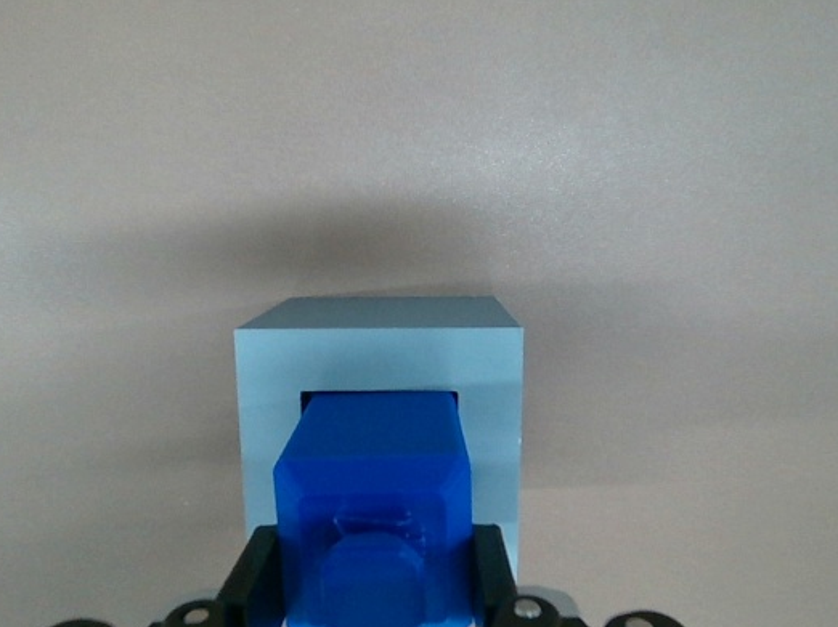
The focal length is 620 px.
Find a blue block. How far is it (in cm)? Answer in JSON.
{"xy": [373, 470], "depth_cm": 14.0}
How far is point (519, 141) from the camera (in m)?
0.258
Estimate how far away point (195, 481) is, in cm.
28.7
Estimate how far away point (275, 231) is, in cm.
26.6
